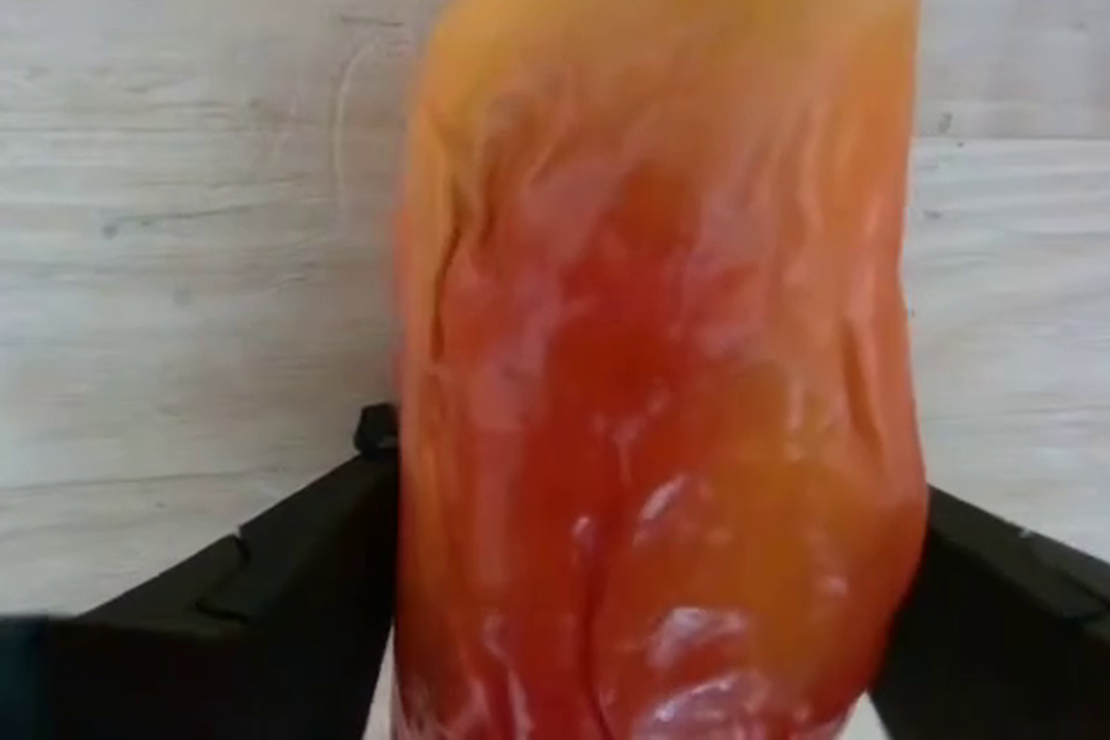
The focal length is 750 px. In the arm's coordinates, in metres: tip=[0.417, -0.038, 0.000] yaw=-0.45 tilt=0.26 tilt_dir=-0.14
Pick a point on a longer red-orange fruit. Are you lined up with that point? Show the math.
Longer red-orange fruit: pixel (667, 472)
Spot straight below the gripper: (601, 463)
Offset right in the image ~ -0.009 m, ignoring height (the point only appears right of the landing spot because of the viewpoint)
Offset up in the image ~ 0.019 m
Image right, in the arm's axes = (cos(yaw), sin(yaw)) = (cos(-0.45), sin(-0.45)) = (0.900, -0.435)
Image up, in the arm's axes = (-sin(yaw), cos(yaw)) = (0.435, 0.900)
Move = offset right * image right + offset up * image up = -0.009 * (0.900, -0.435) + 0.019 * (0.435, 0.900) = (0.000, 0.021) m
Goal = tip + move = (0.417, -0.038) + (0.000, 0.021) = (0.417, -0.017) m
Distance to move = sqrt(0.000**2 + 0.021**2) = 0.021 m
Lined up (within 0.02 m)? 0.021 >= 0.02, so no
